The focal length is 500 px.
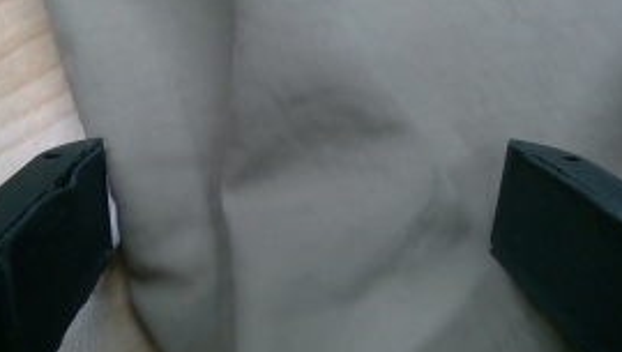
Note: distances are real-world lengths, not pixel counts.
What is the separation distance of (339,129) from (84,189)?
0.160ft

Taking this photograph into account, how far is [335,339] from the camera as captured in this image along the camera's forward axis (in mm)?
88

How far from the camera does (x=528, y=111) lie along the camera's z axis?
10.7cm

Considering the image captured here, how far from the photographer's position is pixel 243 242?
90 mm

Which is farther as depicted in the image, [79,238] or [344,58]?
[344,58]

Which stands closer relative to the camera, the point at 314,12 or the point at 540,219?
the point at 540,219

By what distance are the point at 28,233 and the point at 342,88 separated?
0.202 ft

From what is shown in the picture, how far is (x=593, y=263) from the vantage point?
77 millimetres

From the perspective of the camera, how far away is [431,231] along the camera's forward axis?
0.096 metres

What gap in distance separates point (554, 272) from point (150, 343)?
6.9cm

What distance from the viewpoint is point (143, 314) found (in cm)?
8.6

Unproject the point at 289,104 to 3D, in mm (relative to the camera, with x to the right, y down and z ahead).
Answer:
(-5, -14, 97)

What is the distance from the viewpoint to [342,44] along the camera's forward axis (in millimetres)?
103

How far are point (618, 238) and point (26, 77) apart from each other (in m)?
0.124

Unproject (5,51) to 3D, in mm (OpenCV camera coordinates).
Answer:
(-78, -32, 117)

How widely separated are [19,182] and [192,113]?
37mm

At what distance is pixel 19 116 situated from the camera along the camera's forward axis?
0.365 ft

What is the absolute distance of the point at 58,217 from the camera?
70mm

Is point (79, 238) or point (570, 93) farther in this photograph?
point (570, 93)

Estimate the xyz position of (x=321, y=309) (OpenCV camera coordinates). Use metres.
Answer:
(0.001, 0.023, 0.089)

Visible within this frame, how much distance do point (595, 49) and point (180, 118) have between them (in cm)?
9.2
